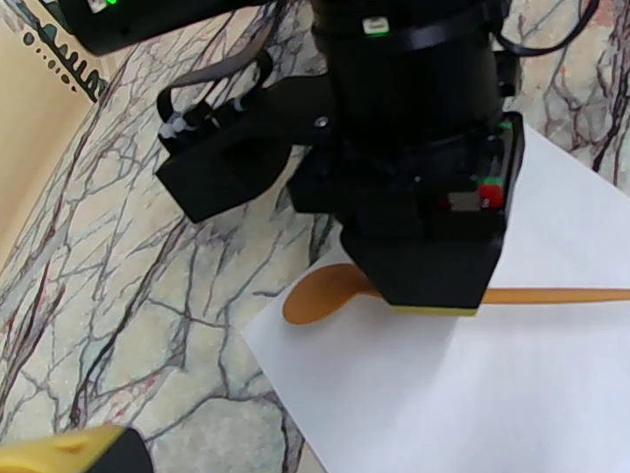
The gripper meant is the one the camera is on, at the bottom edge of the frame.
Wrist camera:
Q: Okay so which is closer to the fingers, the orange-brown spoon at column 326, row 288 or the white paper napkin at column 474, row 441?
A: the white paper napkin
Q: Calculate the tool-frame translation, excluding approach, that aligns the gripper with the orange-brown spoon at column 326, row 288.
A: left 2.7 cm, down 10.9 cm
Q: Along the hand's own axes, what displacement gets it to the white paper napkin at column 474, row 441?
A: right 4.2 cm, down 12.9 cm, forward 9.7 cm
